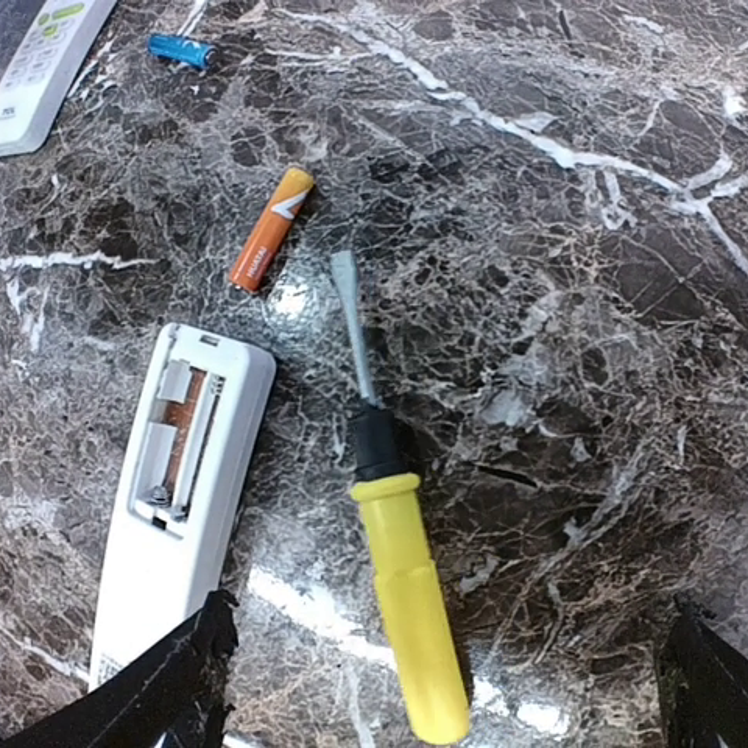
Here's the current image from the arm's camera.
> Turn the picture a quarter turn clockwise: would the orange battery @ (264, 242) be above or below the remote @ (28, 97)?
below
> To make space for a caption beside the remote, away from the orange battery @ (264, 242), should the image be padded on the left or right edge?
left
